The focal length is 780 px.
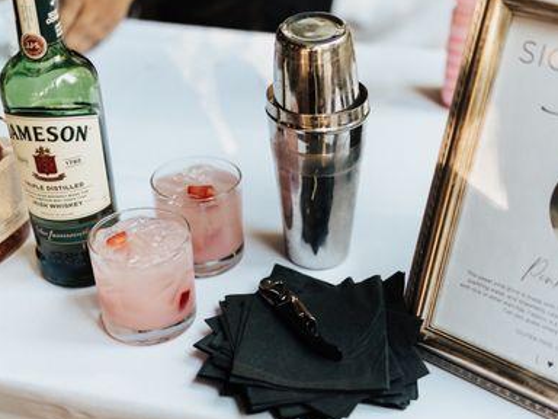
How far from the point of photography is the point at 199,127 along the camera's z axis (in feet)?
3.35

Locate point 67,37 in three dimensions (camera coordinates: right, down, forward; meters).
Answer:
(-0.32, -0.26, 1.22)

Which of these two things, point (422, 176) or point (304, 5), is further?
point (304, 5)

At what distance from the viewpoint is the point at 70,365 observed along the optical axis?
0.68 metres

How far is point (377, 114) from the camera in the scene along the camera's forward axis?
104cm

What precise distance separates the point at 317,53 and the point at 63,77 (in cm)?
22

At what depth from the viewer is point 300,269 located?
78 cm

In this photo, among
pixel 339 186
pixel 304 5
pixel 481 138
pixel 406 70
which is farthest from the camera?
pixel 304 5

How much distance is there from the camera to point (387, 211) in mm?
855

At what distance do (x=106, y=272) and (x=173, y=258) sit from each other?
0.19 ft

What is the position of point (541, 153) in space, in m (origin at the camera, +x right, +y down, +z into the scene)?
(0.20, -0.04, 0.59)

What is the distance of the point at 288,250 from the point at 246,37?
55 centimetres

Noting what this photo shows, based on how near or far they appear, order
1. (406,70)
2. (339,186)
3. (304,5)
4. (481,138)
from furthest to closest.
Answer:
1. (304,5)
2. (406,70)
3. (339,186)
4. (481,138)

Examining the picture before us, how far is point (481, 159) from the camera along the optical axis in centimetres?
62

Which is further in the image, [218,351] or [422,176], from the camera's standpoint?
[422,176]

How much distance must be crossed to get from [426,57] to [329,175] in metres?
0.52

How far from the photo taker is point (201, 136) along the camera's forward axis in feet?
3.29

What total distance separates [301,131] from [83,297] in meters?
0.26

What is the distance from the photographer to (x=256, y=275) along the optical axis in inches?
30.3

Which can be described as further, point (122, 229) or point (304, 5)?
point (304, 5)

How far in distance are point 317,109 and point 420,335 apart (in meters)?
0.21

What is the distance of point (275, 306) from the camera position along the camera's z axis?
0.69 meters

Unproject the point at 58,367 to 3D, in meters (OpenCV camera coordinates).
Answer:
(-0.19, 0.14, 0.68)
